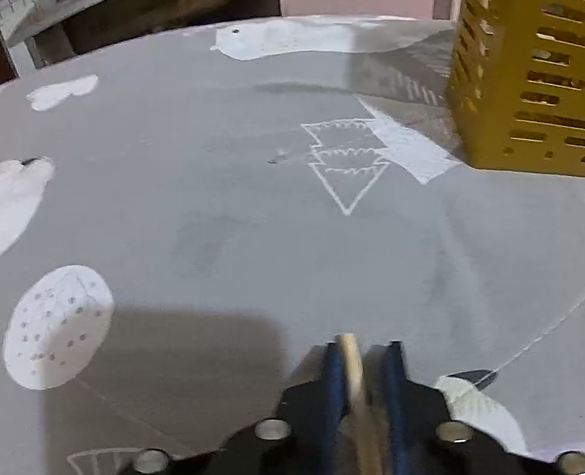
the spot at pixel (309,180) distance from viewpoint: 173 millimeters
the spot at pixel (292,206) camera depth: 164 millimeters
the spot at pixel (264,459) observed depth: 71 millimeters
nearest to cam (the spot at pixel (209,100)|the spot at pixel (216,347)): The spot at pixel (216,347)
the spot at pixel (296,132) z-depth: 195 millimeters
est. distance the spot at pixel (264,459) to the spot at pixel (296,132): 157 millimeters
